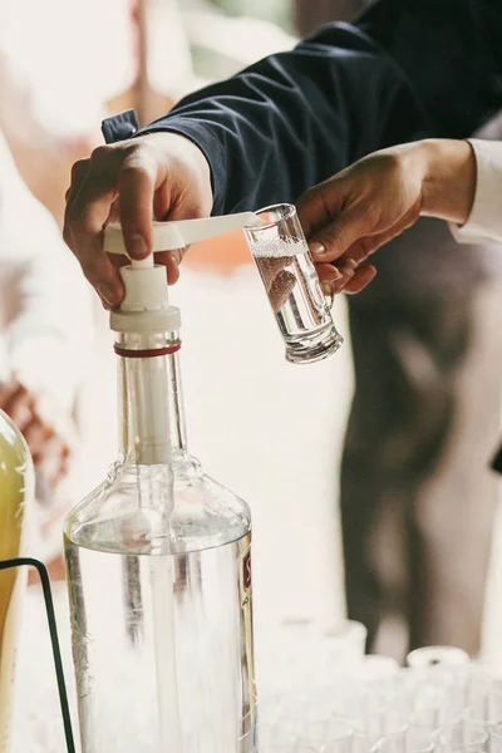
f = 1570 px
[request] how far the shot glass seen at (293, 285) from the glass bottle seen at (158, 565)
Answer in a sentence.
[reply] As the crow flies, the shot glass seen at (293, 285) to the glass bottle seen at (158, 565) is 19.8 cm.
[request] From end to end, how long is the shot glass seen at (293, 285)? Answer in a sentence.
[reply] The physical length of the shot glass seen at (293, 285) comes to roughly 10.4 cm.
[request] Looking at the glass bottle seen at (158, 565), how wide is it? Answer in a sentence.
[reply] Width-wise, the glass bottle seen at (158, 565) comes in at 11.5 cm.
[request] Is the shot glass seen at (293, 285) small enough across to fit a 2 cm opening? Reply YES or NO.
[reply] NO
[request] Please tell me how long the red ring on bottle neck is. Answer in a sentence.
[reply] Measured end to end, the red ring on bottle neck is approximately 3.7 cm.
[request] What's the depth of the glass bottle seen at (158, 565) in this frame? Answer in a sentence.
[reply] The picture puts the glass bottle seen at (158, 565) at a depth of 97.6 cm.
